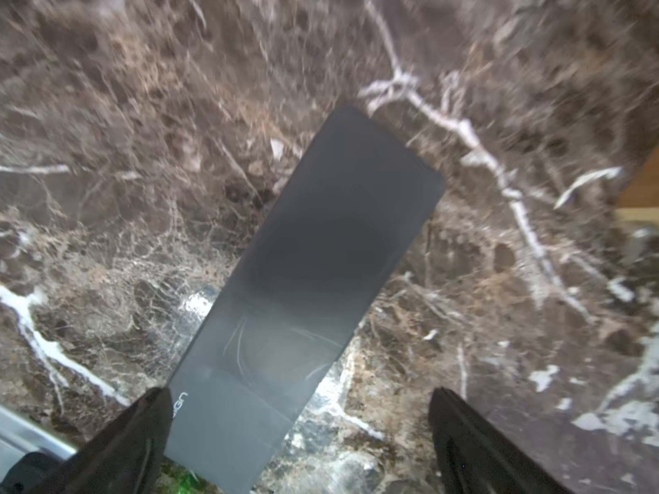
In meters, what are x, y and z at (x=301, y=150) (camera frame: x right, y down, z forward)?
(-0.017, -0.052, 0.158)

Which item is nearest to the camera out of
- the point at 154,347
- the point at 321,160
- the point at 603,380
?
the point at 321,160

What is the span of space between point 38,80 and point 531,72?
0.904 ft

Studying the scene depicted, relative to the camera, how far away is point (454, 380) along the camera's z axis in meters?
0.187

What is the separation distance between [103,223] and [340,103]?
15.0cm

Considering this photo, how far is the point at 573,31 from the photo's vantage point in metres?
0.174

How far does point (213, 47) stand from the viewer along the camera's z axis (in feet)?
0.476

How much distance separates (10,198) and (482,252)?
0.907 feet

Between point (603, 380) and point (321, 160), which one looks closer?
point (321, 160)

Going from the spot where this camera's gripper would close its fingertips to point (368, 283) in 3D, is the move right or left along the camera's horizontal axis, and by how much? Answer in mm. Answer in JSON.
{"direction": "right", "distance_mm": 29}

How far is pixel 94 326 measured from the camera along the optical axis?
0.494 ft

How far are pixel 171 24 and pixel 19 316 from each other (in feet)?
0.589

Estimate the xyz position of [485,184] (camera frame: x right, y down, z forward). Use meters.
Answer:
(0.091, -0.035, 0.176)

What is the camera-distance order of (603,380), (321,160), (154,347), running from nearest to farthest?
1. (321,160)
2. (154,347)
3. (603,380)

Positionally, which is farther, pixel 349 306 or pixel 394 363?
pixel 394 363

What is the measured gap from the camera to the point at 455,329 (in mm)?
183

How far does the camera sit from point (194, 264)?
6.13 inches

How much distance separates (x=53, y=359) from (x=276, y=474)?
154 mm

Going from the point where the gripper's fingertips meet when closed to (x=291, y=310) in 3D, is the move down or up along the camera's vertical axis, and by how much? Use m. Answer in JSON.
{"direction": "up", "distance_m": 0.020}

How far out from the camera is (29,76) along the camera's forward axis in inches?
5.20

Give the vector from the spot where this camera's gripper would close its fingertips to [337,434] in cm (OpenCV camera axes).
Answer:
(1.5, 6.3, 8.5)

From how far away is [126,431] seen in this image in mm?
68

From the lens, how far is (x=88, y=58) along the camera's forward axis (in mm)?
136

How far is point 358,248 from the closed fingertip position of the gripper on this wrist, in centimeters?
7.2

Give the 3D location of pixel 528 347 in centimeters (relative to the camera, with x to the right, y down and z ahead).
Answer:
(12.5, 6.0, 19.2)

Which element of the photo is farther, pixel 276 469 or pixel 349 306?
pixel 276 469

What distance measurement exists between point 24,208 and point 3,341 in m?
0.076
